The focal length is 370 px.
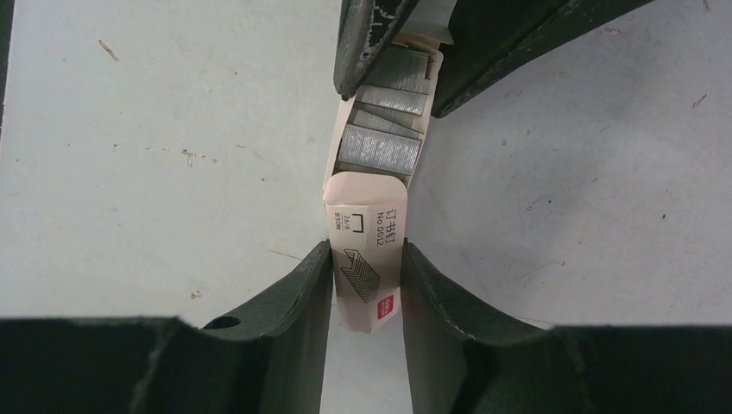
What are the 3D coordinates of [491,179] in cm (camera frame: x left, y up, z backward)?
(-5.1, 1.1, -15.5)

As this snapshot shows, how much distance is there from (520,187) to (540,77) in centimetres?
4.5

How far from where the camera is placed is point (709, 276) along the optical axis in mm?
197

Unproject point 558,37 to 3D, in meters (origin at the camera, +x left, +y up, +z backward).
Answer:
(-0.042, 0.038, -0.082)

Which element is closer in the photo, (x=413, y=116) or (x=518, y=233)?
(x=413, y=116)

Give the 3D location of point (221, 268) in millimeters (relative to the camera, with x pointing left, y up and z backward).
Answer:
(59, -25, -149)

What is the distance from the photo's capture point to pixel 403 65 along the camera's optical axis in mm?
116

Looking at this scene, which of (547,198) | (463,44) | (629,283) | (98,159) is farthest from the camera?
(629,283)

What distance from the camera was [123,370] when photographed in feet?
0.102

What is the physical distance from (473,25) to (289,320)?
0.089m

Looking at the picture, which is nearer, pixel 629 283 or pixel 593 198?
pixel 593 198

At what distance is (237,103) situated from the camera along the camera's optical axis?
0.128m

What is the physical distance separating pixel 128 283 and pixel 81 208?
0.109ft

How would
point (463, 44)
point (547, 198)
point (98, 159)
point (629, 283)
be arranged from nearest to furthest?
point (463, 44) → point (98, 159) → point (547, 198) → point (629, 283)

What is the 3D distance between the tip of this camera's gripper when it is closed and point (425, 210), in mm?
30

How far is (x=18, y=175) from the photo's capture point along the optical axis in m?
0.125

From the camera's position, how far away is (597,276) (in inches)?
7.23

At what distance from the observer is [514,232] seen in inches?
6.54

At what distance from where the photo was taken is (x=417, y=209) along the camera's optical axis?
0.505ft

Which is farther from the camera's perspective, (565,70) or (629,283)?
(629,283)

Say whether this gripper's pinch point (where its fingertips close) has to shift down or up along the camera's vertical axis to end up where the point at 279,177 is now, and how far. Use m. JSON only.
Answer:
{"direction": "up", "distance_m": 0.028}

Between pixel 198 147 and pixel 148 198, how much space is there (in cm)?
2.7

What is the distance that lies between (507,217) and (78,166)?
0.544 feet

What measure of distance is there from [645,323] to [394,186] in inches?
6.96

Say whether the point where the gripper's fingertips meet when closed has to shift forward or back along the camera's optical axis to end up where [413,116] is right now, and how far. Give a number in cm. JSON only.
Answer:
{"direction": "back", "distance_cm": 2.8}

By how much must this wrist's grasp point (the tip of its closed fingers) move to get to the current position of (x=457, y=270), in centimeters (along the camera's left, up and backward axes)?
(-4.2, -1.2, -1.9)

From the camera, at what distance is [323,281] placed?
0.358 ft
